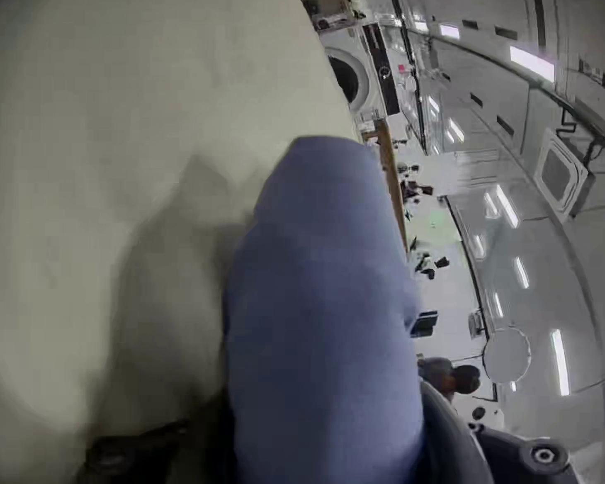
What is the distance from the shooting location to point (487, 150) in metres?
5.257

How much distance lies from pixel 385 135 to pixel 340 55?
0.567 metres

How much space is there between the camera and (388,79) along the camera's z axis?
41.41 inches

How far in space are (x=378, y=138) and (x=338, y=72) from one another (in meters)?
0.511

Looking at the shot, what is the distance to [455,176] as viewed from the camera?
5846 mm

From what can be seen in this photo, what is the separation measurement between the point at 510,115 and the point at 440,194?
3.675 m

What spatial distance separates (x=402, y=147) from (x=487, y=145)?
2897mm

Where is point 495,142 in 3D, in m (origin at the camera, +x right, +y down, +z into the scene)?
(5.785, -3.279, 5.239)

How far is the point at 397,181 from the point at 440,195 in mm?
6060

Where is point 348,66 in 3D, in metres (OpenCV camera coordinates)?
(0.221, -0.957, 1.044)

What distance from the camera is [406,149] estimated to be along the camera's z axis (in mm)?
6417

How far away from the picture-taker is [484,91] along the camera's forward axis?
547.2cm

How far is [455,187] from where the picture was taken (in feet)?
19.839

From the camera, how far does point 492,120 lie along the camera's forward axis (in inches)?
228.94

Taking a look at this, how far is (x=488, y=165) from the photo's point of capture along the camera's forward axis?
17.349ft

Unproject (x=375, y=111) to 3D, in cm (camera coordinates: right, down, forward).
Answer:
(41.2, -78.6, 123.0)

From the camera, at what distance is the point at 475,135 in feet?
18.954
